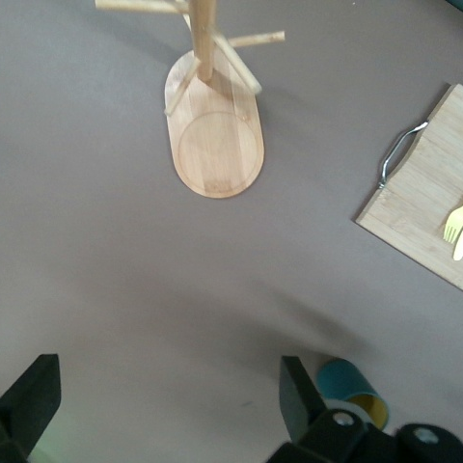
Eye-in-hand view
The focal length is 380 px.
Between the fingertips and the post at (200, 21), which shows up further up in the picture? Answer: the post at (200, 21)
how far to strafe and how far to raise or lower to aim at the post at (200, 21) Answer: 16 mm to the right / 232 mm up
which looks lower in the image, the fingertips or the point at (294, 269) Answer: the fingertips
